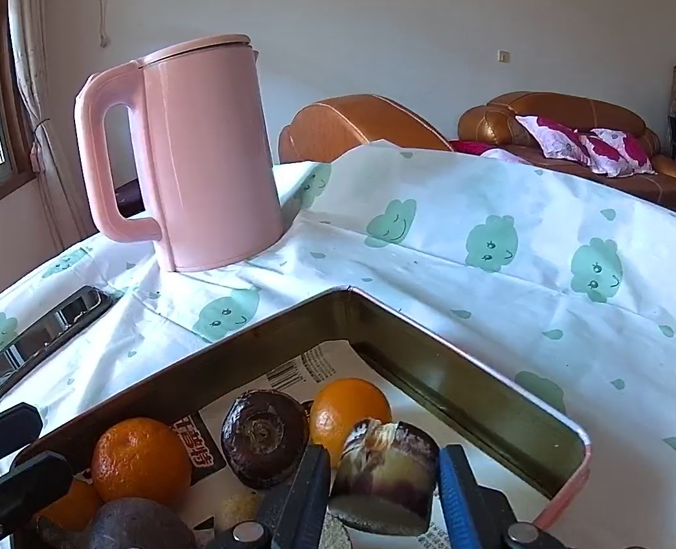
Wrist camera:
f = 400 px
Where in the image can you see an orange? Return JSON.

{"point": [140, 459]}

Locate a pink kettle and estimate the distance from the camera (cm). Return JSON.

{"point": [188, 160], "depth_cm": 32.4}

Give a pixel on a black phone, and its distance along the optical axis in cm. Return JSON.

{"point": [44, 341], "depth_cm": 27.9}

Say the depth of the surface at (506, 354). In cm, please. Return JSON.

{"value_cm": 21.0}

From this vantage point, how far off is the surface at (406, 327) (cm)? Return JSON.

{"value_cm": 17.8}

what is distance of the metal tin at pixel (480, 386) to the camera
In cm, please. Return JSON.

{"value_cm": 14.8}

